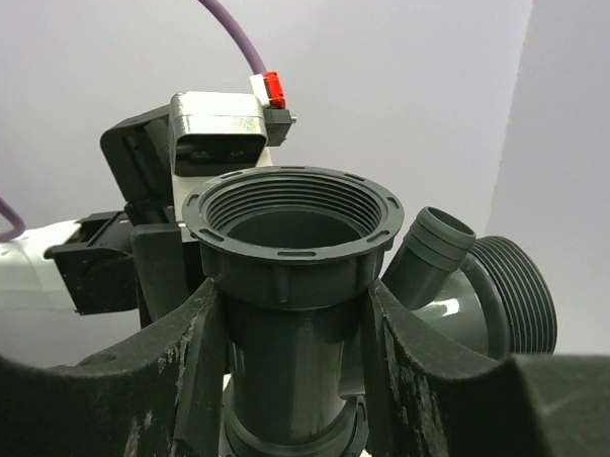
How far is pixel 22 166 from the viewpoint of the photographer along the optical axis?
1.789 feet

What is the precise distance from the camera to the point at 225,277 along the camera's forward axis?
11.2 cm

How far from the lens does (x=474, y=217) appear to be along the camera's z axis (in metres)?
0.867

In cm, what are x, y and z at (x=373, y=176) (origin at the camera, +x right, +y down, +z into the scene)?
(12.7, -9.6, 73.4)

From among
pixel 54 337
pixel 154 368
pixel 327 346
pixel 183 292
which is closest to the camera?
pixel 154 368

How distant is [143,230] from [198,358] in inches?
4.23

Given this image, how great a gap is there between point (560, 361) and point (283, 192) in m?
0.123

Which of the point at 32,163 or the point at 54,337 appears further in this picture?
the point at 54,337

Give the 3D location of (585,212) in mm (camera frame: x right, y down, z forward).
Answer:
(486, -27, 671)

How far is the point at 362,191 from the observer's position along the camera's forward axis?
0.457 feet

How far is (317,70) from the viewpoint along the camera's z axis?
24.32 inches

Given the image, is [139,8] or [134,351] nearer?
[134,351]

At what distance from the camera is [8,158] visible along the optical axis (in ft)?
1.761

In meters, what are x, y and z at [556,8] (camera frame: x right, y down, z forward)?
(0.434, -0.379, 0.671)

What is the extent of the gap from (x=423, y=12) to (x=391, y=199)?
2.063ft

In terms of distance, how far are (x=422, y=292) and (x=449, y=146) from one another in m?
0.688

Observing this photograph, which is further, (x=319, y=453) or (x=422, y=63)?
(x=422, y=63)

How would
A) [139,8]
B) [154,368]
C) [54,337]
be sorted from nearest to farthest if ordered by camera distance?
[154,368] → [139,8] → [54,337]

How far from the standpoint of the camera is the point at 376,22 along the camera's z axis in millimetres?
618

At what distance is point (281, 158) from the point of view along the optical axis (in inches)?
25.92

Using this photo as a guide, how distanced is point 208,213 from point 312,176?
0.136 feet

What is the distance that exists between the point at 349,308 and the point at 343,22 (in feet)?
1.930

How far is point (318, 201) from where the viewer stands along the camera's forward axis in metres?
0.149
